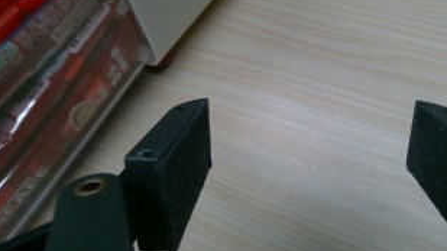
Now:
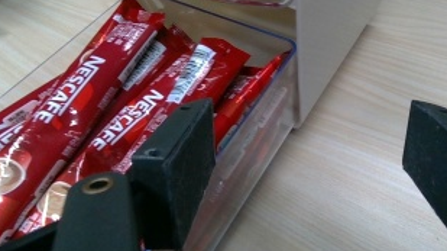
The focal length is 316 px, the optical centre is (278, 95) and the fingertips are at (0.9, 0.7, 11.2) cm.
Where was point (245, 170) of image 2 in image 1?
[61, 106]
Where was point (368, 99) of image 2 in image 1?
[250, 33]
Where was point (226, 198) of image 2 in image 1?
[32, 133]
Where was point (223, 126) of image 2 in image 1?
out of view
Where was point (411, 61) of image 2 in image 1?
out of view
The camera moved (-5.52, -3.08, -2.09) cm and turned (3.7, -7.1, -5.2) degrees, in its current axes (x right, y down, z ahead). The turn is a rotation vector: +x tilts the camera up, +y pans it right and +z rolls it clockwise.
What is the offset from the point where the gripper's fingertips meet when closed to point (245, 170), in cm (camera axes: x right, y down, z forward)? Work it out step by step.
In image 1: (61, 106)
Lens distortion: small
With the camera's turn undone = (61, 106) rotated by (-3.7, 7.1, 5.2) degrees = (113, 108)
Disparity in x = 113 - 245 = -132 px
Pixels from centre = 113 - 278 = -165 px
Depth = (focal length * move right - pixels from centre * move ahead) / disparity = (316 * (-5.52) - (-165) * (-2.09)) / (-132) = (-1744.32 - 344.85) / (-132) = -2089.17 / (-132) = 15.8 cm
Right of the camera = (x - centre x) * depth / focal length = (245 - 278) * 15.8 / 316 = -1.6 cm
Down from the camera = (y - centre y) * depth / focal length = (170 - 95) * 15.8 / 316 = 3.8 cm
Offset = (right, down, depth) - fingertips = (-1.6, 3.8, 15.8) - (0.9, 0.7, 11.2) = (-2.5, 3.1, 4.6) cm
Would the fingertips close on that exact spot? no
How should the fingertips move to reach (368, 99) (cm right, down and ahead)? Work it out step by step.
In image 1: (250, 33)
Lens distortion: small
With the camera's turn undone = (250, 33) rotated by (-3.7, 7.1, 5.2) degrees = (294, 54)
Disparity in x = 294 - 368 = -74 px
Pixels from centre = 294 - 278 = 16 px
Depth = (focal length * move right - pixels from centre * move ahead) / disparity = (316 * (-5.52) - 16 * (-2.09)) / (-74) = (-1744.32 - (-33.44)) / (-74) = -1710.88 / (-74) = 23.1 cm
Right of the camera = (x - centre x) * depth / focal length = (368 - 278) * 23.1 / 316 = 6.6 cm
Down from the camera = (y - centre y) * depth / focal length = (99 - 95) * 23.1 / 316 = 0.3 cm
Offset = (right, down, depth) - fingertips = (6.6, 0.3, 23.1) - (0.9, 0.7, 11.2) = (5.7, -0.4, 11.9) cm
Would the fingertips close on that exact spot? no
